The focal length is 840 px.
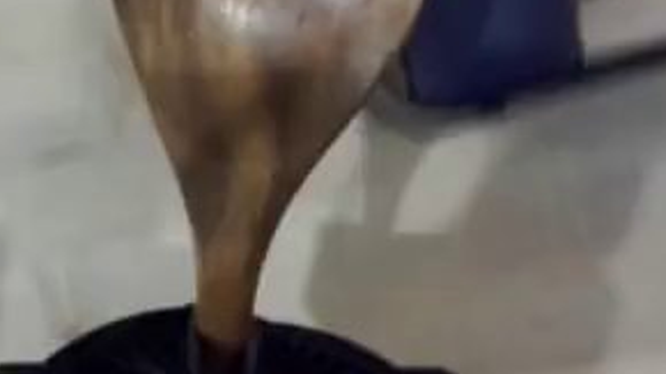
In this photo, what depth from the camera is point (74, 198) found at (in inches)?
15.72

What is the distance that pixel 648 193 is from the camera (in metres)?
0.373

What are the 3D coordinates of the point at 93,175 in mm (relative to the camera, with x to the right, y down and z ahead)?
(-116, -6, 399)

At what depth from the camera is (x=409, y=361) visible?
0.378m

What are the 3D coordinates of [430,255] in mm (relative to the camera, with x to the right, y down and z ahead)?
(42, 31, 380)

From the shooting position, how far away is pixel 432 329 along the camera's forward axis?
37.8cm

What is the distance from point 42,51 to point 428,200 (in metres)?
0.199

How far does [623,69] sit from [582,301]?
9.8cm

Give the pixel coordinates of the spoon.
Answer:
(260, 24)

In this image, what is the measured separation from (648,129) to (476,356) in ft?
0.388

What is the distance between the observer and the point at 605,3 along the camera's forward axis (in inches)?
14.89

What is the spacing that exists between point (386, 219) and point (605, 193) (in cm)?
9.0

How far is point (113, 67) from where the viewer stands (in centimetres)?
40.0

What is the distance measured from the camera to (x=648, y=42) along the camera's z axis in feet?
1.232

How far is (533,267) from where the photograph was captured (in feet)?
1.232
